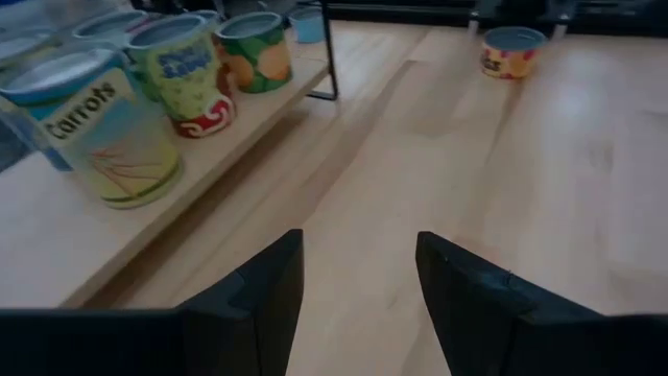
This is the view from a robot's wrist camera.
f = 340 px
Horizontal side of the fingertips where the silvery-ended can at [75, 89] appears: left
The carried can at [26, 45] is, relative to the gripper in this image, on the left.
